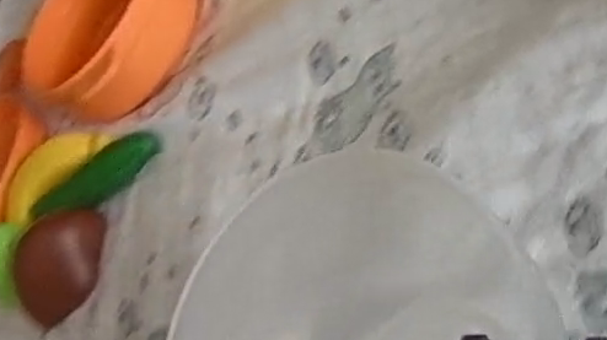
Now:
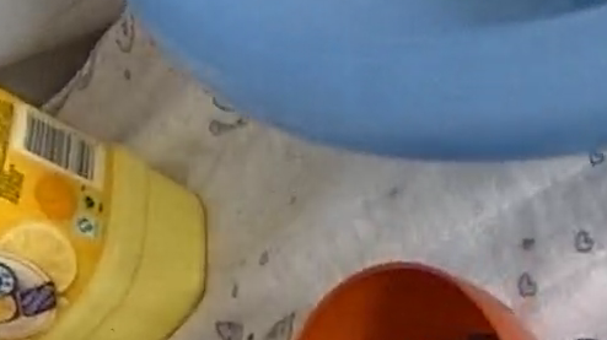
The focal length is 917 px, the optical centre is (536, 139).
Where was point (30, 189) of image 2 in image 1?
out of view
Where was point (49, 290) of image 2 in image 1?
out of view
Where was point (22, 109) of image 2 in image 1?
out of view
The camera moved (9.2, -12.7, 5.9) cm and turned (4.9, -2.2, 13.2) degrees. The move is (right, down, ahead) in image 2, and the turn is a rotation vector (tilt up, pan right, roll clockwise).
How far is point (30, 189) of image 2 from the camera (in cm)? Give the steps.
Same point in image 1: out of view, so can't triangulate
Depth ~ 24.7 cm
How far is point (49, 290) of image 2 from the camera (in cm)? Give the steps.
Same point in image 1: out of view, so can't triangulate
Depth ~ 25.4 cm
